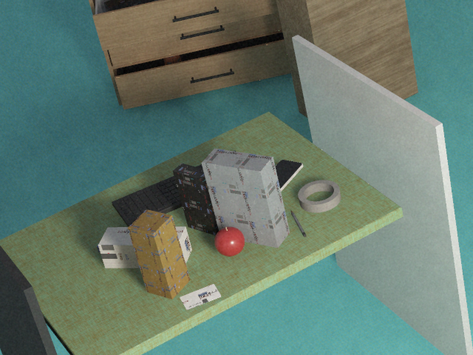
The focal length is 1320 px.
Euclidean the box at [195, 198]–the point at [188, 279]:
0.21 metres
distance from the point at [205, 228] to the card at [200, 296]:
0.25 metres
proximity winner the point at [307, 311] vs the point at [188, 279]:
the point at [188, 279]
